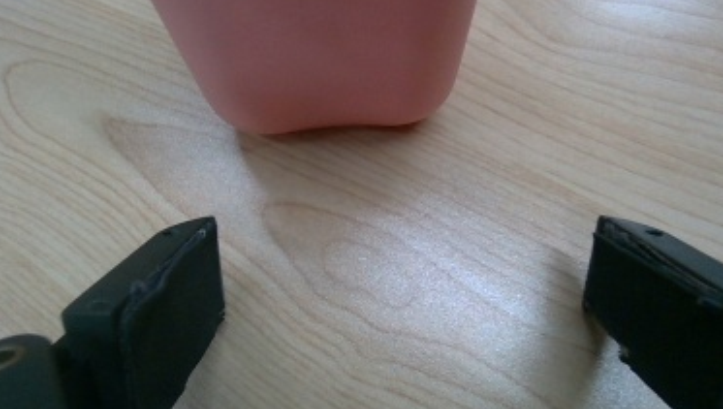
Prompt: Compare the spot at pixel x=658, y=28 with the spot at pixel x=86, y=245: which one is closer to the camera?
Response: The spot at pixel x=86, y=245

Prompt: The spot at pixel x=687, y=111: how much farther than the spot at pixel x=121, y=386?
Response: 6.2 centimeters

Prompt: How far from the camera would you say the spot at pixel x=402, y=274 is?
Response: 10.4 centimeters

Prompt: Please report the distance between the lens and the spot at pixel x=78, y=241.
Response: 11.0 centimeters

